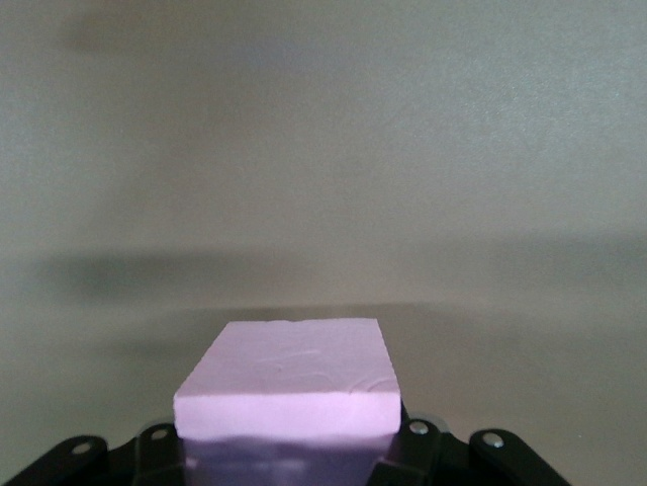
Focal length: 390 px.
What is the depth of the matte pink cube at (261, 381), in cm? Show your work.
Actual size ≈ 6.1 cm
Opposite edges: (185, 381), (396, 381)
Size in pixels = 396 − 185 = 211 px
Distance = focal length × actual size ÷ size in pixels = 390 × 6.1 ÷ 211 = 11.3 cm
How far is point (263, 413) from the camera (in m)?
0.104
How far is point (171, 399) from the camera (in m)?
0.254
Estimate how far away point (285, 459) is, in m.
0.106
